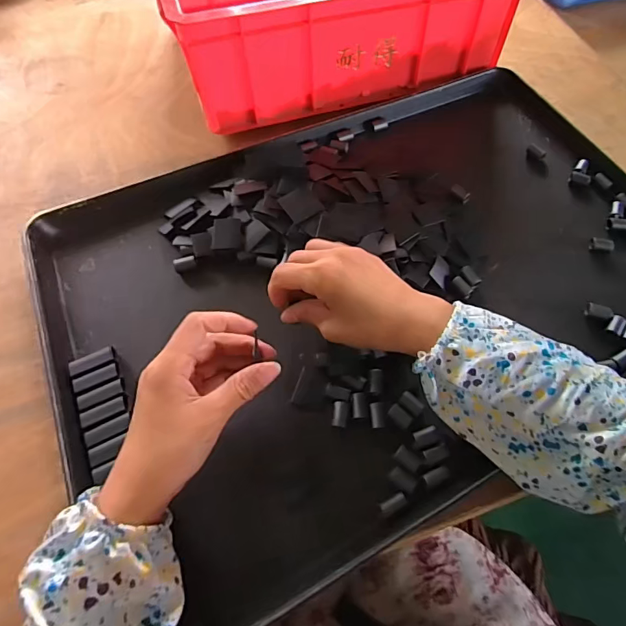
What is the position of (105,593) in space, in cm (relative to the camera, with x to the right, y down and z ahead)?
(-11.0, 15.0, 28.6)

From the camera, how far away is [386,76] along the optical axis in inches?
20.31

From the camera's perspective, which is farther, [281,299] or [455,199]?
[455,199]

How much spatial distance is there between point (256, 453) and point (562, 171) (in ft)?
1.463

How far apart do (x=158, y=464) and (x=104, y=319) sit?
0.186 metres

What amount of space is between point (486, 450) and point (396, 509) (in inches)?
3.14

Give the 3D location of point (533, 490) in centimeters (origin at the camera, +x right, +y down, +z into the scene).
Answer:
(16.1, 12.6, 32.9)

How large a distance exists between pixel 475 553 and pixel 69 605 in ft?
1.273

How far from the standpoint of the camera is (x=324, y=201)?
1.445 ft

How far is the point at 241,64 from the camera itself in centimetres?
44.8

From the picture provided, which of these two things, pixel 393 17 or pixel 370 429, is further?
pixel 393 17

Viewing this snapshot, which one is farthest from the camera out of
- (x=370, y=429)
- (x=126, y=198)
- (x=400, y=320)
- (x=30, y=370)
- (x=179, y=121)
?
(x=179, y=121)

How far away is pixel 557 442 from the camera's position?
311 millimetres

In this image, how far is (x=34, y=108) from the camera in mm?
570

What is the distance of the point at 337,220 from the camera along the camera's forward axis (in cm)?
42.9

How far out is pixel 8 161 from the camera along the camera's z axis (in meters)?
0.534

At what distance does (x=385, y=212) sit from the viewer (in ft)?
1.435

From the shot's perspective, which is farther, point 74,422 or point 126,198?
point 126,198

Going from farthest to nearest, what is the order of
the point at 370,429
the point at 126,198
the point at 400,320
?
1. the point at 126,198
2. the point at 370,429
3. the point at 400,320

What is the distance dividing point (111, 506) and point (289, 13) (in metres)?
0.431

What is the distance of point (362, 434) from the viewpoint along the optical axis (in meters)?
0.371

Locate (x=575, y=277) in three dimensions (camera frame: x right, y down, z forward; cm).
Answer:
(26.8, -3.7, 42.9)

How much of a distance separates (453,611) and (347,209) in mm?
412
